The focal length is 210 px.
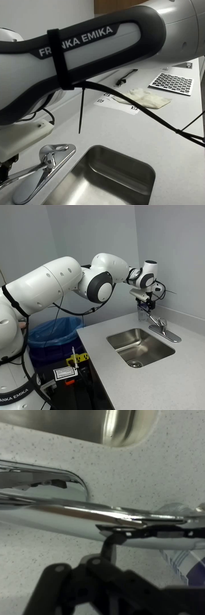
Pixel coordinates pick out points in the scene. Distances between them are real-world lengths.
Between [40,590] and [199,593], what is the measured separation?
70 mm

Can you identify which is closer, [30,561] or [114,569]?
[114,569]

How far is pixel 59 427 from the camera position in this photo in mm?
222

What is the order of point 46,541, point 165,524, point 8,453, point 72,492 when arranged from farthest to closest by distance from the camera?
point 46,541 > point 72,492 > point 8,453 > point 165,524

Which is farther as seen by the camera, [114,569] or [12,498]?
[12,498]

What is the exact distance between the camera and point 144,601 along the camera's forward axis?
79 millimetres

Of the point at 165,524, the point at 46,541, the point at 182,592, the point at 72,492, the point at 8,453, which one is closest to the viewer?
the point at 182,592

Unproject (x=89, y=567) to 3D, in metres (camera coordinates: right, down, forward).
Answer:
(-0.007, 0.029, 0.113)

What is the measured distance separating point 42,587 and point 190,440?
0.236 m

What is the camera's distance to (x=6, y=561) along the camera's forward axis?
25.9cm

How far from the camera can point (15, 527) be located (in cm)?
24.6

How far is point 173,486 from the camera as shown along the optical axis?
268 millimetres

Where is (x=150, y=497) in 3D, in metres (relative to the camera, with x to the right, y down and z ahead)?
(0.062, -0.020, 0.266)

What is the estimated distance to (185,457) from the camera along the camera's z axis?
0.836ft

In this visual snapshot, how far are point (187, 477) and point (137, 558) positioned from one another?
5.27 inches

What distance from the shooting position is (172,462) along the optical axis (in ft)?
0.832

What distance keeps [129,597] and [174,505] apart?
20.9 centimetres

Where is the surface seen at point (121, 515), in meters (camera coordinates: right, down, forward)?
(0.013, 0.002, 0.135)

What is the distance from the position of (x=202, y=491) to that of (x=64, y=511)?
0.731ft

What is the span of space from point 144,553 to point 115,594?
8.57 inches

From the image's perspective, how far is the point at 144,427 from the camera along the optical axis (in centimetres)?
24.2

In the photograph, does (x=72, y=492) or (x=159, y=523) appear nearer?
(x=159, y=523)

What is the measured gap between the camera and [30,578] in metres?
0.275
